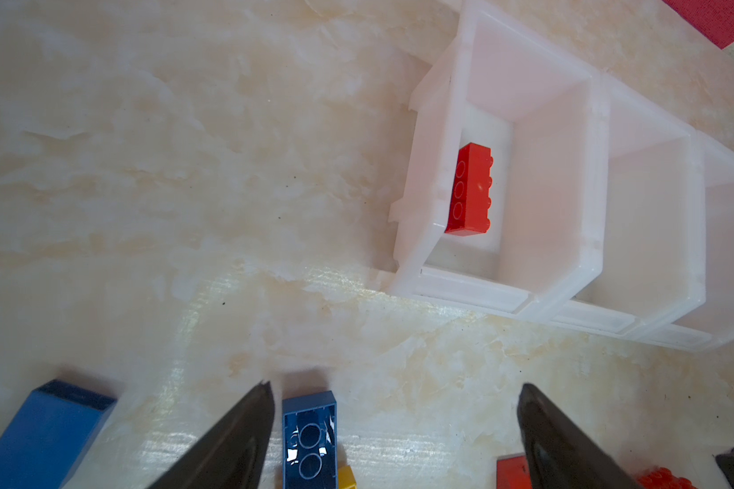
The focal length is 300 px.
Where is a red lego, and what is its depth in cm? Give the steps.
Location: (470, 191)
Opposite edges: (466, 235), (481, 146)
Span in the image = √((481 − 466)² + (235 − 146)²) = 90 px
Actual span ≈ 6.7 cm
Distance from the camera = focal length × actual span ÷ span in the image = 300 × 6.7 ÷ 90 = 22.3 cm
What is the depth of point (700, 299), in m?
0.24
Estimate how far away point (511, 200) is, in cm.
26.9
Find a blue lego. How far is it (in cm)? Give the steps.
Location: (311, 480)
Opposite edges: (283, 445), (336, 445)
Span in the image = 336 − 283 = 53 px
Actual span ≈ 3.1 cm
Distance from the camera = focal length × actual span ÷ span in the image = 300 × 3.1 ÷ 53 = 17.5 cm
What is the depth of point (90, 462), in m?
0.16
